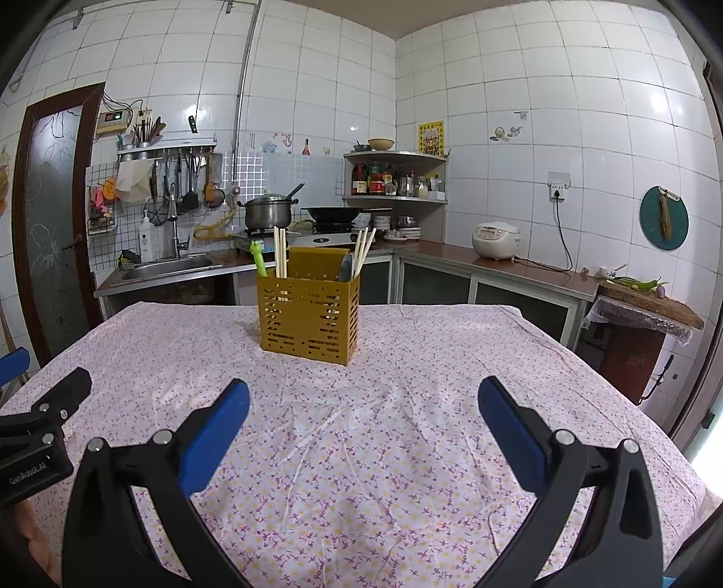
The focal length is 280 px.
Q: From the camera, how far is the spot at column 236, row 123, in mm?
A: 1308 millimeters
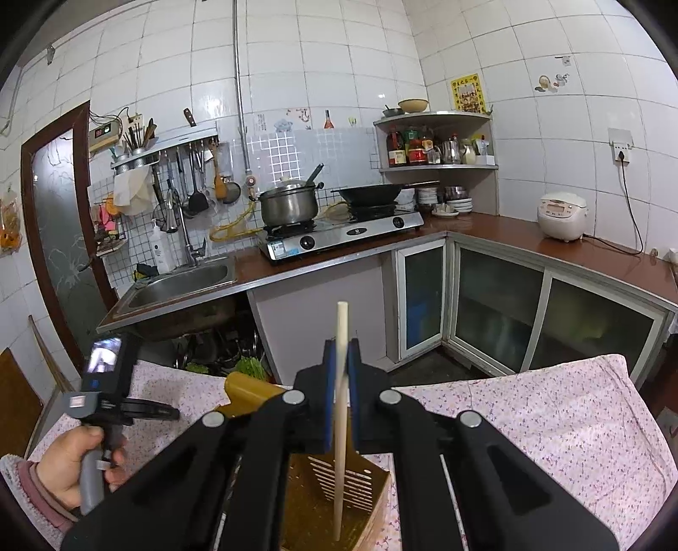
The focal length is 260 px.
Q: From the camera, how far is the spot at column 375, row 133, in mm?
A: 1482 millimeters
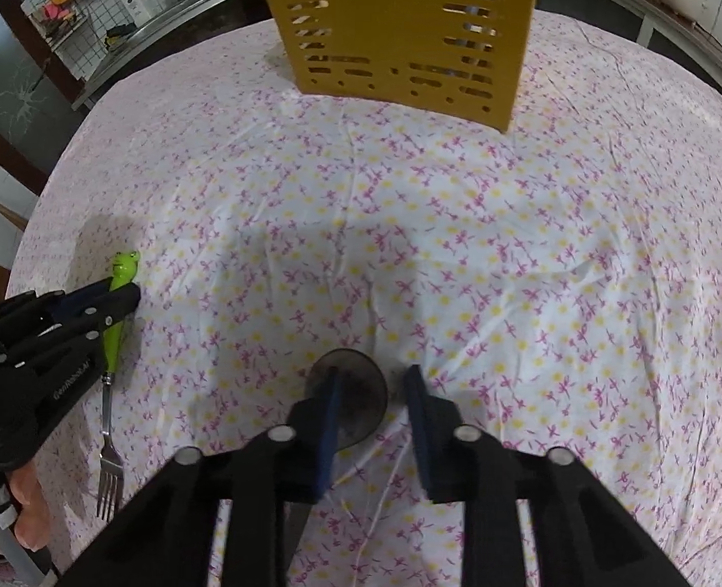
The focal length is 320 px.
Q: From the camera, how far is the spot at column 152, row 408, in mm?
A: 141 millimeters
